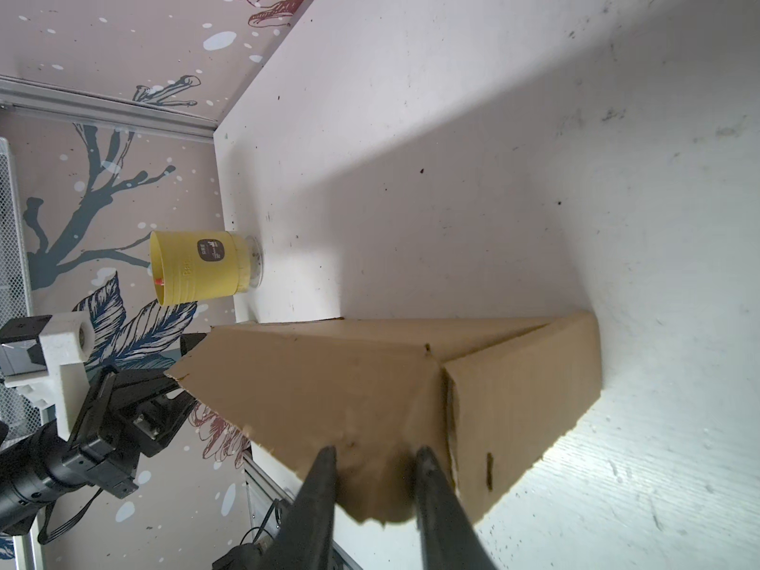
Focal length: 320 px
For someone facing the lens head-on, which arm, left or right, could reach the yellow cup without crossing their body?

right

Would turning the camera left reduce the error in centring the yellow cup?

yes

